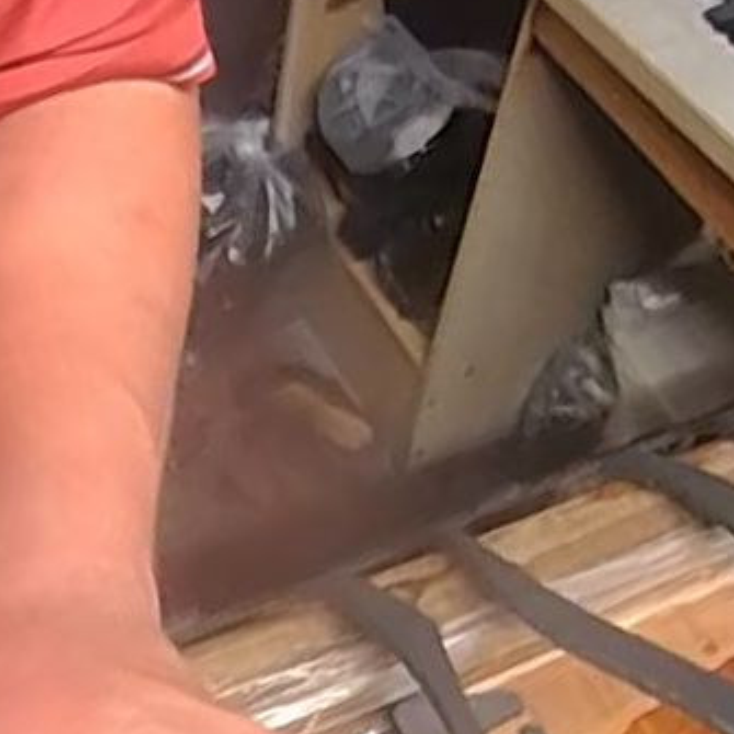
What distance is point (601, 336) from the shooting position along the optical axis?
146.6cm

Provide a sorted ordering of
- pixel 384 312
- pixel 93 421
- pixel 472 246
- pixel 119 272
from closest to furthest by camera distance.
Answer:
1. pixel 93 421
2. pixel 119 272
3. pixel 472 246
4. pixel 384 312

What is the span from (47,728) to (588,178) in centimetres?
116.2

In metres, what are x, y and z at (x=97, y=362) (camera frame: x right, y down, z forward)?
(-0.053, -0.001, 0.262)

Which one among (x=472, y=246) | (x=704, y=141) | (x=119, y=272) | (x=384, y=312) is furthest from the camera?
(x=384, y=312)

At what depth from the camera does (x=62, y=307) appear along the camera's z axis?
27.4 centimetres

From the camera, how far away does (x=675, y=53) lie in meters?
0.954

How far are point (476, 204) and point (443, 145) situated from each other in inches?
7.05

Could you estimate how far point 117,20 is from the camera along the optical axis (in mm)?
316

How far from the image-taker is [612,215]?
1354mm

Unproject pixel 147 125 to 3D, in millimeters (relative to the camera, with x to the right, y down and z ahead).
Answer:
(-56, -62, 337)

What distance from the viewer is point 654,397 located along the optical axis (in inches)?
53.80

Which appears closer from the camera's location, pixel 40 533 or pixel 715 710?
pixel 40 533

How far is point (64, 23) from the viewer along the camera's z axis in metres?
0.304

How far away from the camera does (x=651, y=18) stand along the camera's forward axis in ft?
3.236

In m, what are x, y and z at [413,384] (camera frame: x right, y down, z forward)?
(0.051, 0.018, 1.503)

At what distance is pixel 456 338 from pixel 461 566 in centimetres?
103.6

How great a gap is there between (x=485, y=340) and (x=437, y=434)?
0.531ft

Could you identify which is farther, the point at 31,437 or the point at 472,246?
the point at 472,246

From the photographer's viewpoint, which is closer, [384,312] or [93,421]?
[93,421]

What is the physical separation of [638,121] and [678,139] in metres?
0.054

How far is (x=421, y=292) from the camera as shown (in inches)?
57.34

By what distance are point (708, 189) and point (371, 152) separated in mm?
568
